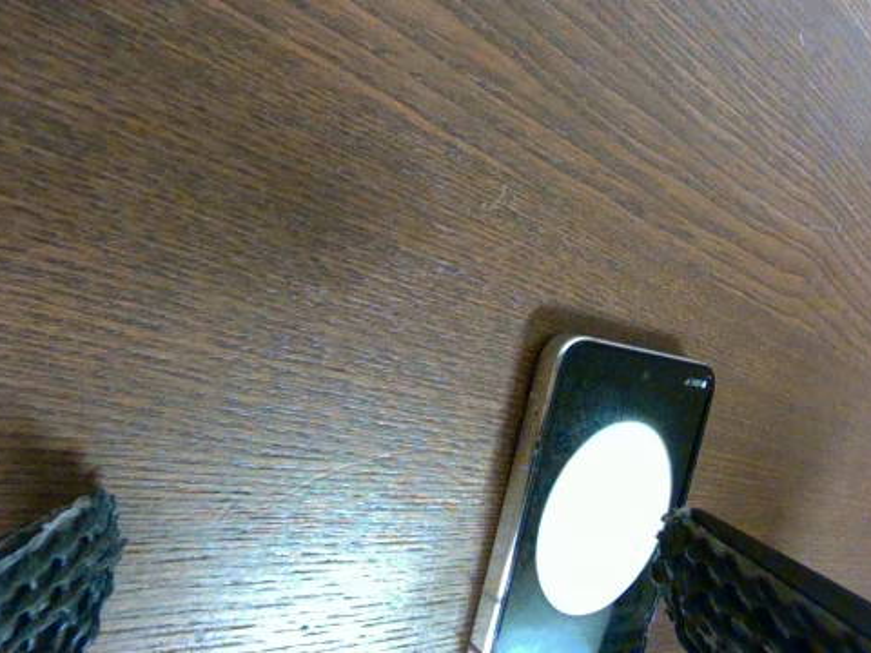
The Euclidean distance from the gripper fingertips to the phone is 0.089 meters.
